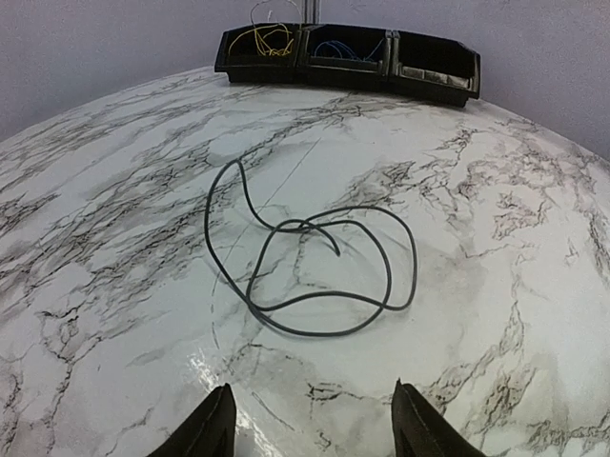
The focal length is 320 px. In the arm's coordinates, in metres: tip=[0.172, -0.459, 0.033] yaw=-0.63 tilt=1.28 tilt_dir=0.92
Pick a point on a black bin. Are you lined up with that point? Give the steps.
Black bin: at (356, 64)
Going straight down, the gripper lands at: (311, 420)
Offset right in the image ≈ 0.060 m
Offset up in the image ≈ 0.391 m
Image right, in the arm's axes = (cos(yaw), sin(yaw)) = (cos(-0.63), sin(-0.63)) = (0.808, -0.589)
Image up, in the arm's axes = (-sin(yaw), cos(yaw)) = (0.589, 0.808)
Move = offset right × image right + offset up × image up = 0.060 × (0.808, -0.589) + 0.391 × (0.589, 0.808) = (0.279, 0.281) m
New position = tip + move = (0.172, -0.459) + (0.279, 0.281) = (0.451, -0.178) m
Distance to move = √(0.279² + 0.281²) = 0.396 m
Lined up (within 0.02 m)? 0.396 ≥ 0.02, so no
